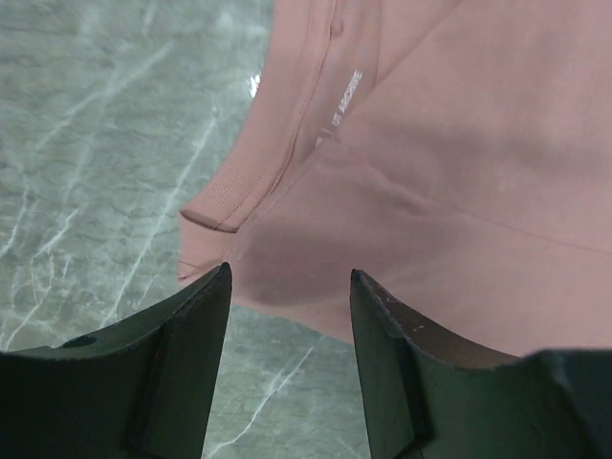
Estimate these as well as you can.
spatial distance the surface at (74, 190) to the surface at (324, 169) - 5.3 inches
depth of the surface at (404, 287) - 7.6 inches
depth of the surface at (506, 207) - 6.9 inches
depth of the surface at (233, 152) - 7.3 inches
